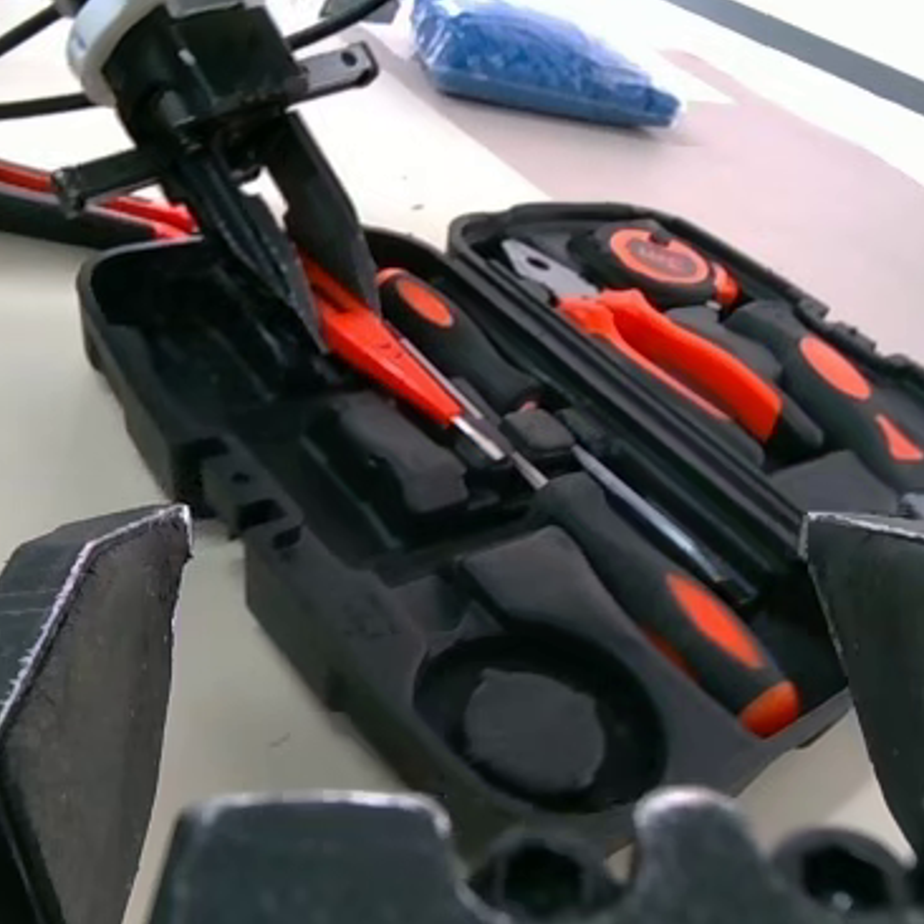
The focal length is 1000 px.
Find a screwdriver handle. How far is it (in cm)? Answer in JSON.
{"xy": [665, 602], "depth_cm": 25.4}
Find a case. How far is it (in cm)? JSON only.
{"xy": [440, 609], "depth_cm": 25.0}
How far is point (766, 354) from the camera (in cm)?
38.1
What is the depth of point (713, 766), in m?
0.22
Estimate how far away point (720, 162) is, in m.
0.68
